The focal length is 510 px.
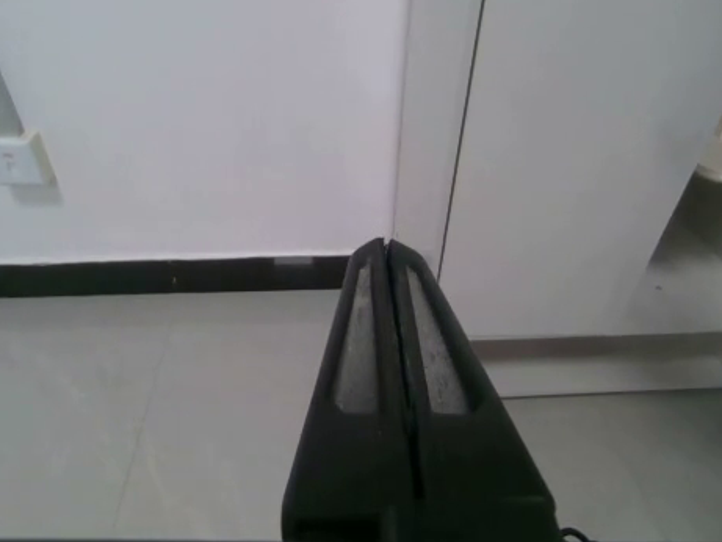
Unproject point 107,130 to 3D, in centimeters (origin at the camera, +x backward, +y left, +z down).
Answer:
(-64.5, 32.9, -18.1)

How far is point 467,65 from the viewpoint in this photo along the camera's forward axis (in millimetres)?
408

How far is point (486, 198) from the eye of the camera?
0.48 m

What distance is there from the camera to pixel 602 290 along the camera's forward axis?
0.58 metres

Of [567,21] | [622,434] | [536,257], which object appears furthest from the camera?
[622,434]

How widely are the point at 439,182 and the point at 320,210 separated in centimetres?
29.4

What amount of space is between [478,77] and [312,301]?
1.514ft

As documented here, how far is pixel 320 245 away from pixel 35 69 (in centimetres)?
42.7

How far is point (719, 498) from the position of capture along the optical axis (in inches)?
23.70

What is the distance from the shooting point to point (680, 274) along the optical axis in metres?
0.69

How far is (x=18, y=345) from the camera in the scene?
70.3cm

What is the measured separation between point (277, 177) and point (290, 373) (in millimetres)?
272

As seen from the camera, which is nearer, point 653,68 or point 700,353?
point 653,68

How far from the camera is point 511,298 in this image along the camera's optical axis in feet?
1.88

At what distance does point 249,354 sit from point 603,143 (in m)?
0.51

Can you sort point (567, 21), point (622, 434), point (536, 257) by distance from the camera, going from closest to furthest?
1. point (567, 21)
2. point (536, 257)
3. point (622, 434)

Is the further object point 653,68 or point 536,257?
point 536,257

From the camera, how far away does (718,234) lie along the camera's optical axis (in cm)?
71.5

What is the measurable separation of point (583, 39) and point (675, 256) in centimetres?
44.0

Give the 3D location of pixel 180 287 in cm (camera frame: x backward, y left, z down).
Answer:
(-78.1, 28.2, 2.5)

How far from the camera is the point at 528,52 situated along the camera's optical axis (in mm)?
408

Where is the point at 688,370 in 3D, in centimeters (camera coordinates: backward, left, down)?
(-73.2, -46.6, 14.2)
